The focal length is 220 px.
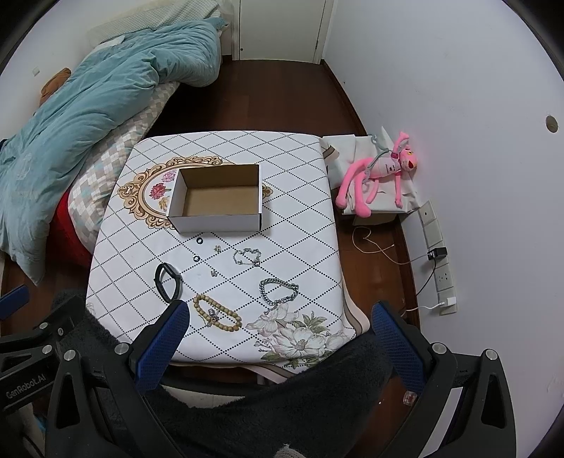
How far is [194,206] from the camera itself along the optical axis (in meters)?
0.455

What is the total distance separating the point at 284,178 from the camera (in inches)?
20.08

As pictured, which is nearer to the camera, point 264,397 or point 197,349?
point 264,397

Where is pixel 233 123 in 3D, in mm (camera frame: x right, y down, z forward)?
(-297, -739, 1221)

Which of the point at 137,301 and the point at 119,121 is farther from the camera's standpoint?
the point at 119,121

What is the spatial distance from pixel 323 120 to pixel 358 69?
48.1cm

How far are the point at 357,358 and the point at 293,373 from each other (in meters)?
0.132

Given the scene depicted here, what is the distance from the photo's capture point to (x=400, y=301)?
33.87 inches

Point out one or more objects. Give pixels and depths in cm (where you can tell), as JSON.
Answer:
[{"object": "black watch band", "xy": [168, 280]}, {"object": "pink plush toy", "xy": [381, 175], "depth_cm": 84.7}, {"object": "wooden bead bracelet", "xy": [218, 313]}, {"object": "heavy silver chain bracelet", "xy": [278, 290]}, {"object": "thin silver bracelet", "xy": [247, 256]}]

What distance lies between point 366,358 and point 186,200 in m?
0.505

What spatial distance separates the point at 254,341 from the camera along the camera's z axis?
362mm

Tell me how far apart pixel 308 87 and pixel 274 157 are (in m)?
1.467

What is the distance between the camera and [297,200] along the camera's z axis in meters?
0.487

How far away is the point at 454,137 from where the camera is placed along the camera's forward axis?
510 millimetres

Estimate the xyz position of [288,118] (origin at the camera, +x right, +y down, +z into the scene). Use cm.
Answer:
(5.4, -79.4, 127.8)

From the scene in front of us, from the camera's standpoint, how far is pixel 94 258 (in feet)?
1.247

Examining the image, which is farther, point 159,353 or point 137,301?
point 137,301

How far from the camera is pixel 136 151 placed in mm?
516
